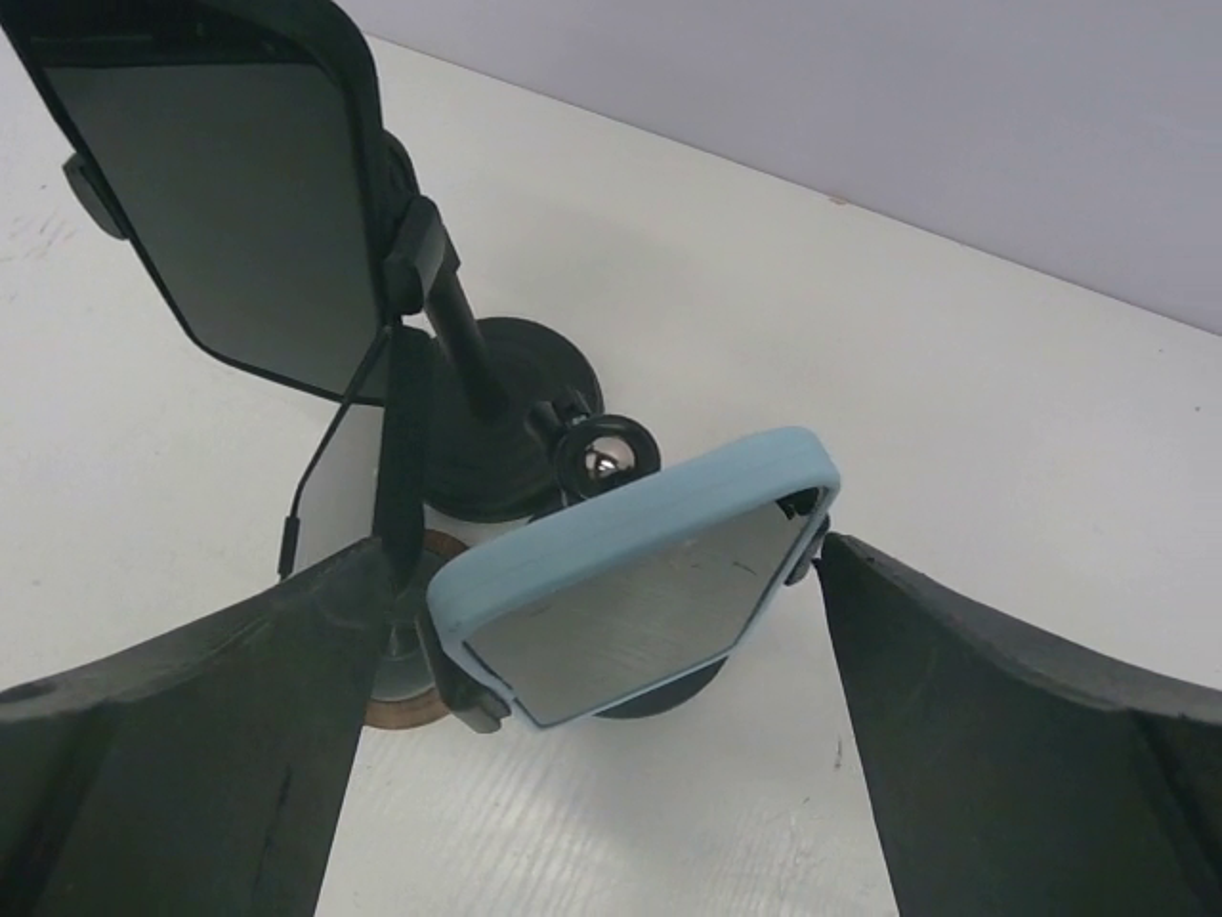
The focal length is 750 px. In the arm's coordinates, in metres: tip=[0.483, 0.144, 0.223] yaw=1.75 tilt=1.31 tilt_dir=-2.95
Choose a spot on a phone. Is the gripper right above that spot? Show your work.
Phone: pixel (621, 593)
Where the gripper would land: (606, 556)
Error right in the picture ≈ 0.003 m
Error up in the picture ≈ -0.010 m
Picture right, in the arm's axes = (cos(yaw), sin(yaw)) = (cos(1.75), sin(1.75)) = (-0.178, 0.984)
Picture up, in the arm's axes = (-sin(yaw), cos(yaw)) = (-0.984, -0.178)
Move = error right · picture right + error up · picture up = 0.003 · (-0.178, 0.984) + (-0.010) · (-0.984, -0.178) = (0.009, 0.005) m
Target = tip + move = (0.483, 0.144) + (0.009, 0.005) = (0.492, 0.149) m
Length of the move = √(0.009² + 0.005²) = 0.010 m
Lined up (within 0.02 m)? 0.010 < 0.02, so yes
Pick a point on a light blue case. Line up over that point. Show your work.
Light blue case: pixel (608, 533)
Where the gripper would land: (606, 556)
Error right in the picture ≈ 0.002 m
Error up in the picture ≈ -0.005 m (measured parallel to the ground, though from here the point appears above the landing spot)
Picture right, in the arm's axes = (cos(yaw), sin(yaw)) = (cos(1.75), sin(1.75)) = (-0.178, 0.984)
Picture up, in the arm's axes = (-sin(yaw), cos(yaw)) = (-0.984, -0.178)
Move = error right · picture right + error up · picture up = 0.002 · (-0.178, 0.984) + (-0.005) · (-0.984, -0.178) = (0.005, 0.003) m
Target = tip + move = (0.483, 0.144) + (0.005, 0.003) = (0.488, 0.147) m
Length of the move = √(0.005² + 0.003²) = 0.006 m
Lined up before moving (within 0.02 m)? 0.006 < 0.02, so yes
